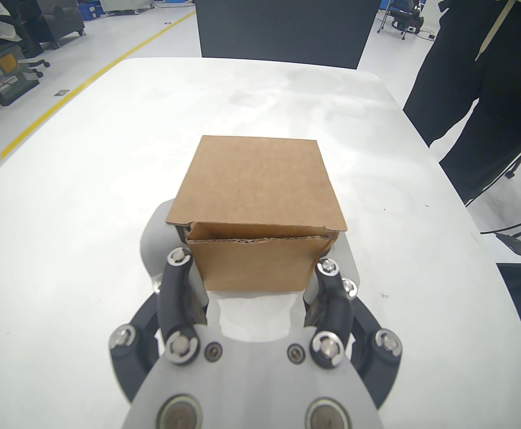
Estimate the carton's real width, not how big it looks in the image. -> roughly 8.9 cm
what is distance of the carton to the camera -> roughly 11.5 cm
depth from camera for the counter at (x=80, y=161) -> roughly 23.8 cm
